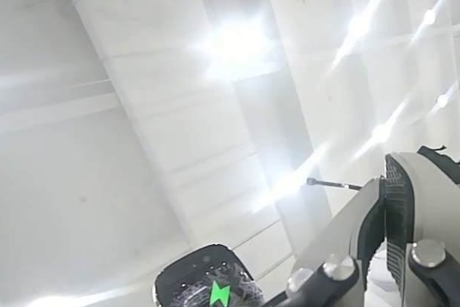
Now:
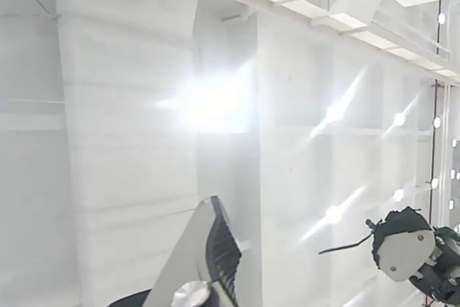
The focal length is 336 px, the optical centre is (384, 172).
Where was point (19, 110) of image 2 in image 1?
[77, 95]
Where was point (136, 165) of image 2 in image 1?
[190, 124]
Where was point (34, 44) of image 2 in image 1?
[61, 28]
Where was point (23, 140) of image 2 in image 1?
[92, 122]
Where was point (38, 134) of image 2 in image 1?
[101, 114]
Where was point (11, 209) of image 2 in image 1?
[108, 182]
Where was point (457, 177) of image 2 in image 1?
out of view
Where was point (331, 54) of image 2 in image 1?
out of view
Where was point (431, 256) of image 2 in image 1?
moved
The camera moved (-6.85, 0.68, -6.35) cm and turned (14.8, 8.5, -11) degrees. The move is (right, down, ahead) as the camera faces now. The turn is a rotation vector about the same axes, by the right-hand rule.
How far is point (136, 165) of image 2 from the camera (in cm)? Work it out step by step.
Same point in image 1: (190, 124)
Lens distortion: small
With the camera's turn undone = (190, 124) rotated by (-14.8, -8.5, 11) degrees = (127, 166)
Shift in x = 127 − 136 = -9 px, too small to triangulate
Depth ≈ 451.5 cm
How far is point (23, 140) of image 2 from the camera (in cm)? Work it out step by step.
Same point in image 1: (92, 122)
Lens distortion: small
With the camera's turn undone = (92, 122) rotated by (-14.8, -8.5, 11) degrees = (11, 141)
Shift in x = 11 − 23 = -12 px
Pixels from centre = 11 − 384 = -373 px
Depth = (focal length × move right − pixels from centre × move ahead) / shift = (336 × (-6.85) − (-373) × (-6.35)) / (-12) = (-2301.6 − 2368.55) / (-12) = -4670.15 / (-12) = 389.2 cm
